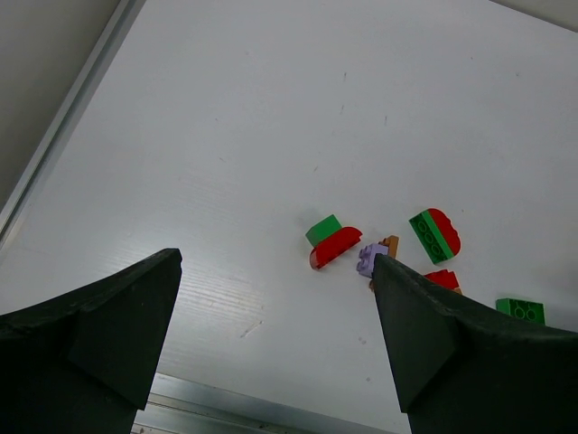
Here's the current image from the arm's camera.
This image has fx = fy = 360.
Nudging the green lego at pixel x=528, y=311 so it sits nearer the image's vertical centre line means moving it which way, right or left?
Left.
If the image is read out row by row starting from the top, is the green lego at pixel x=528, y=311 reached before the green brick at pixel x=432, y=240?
No.
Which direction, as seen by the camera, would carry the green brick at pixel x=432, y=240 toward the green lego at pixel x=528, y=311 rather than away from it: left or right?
Right.
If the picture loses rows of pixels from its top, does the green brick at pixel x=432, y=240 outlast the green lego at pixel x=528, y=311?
No.
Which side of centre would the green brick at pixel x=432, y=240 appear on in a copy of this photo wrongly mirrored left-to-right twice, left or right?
Right.
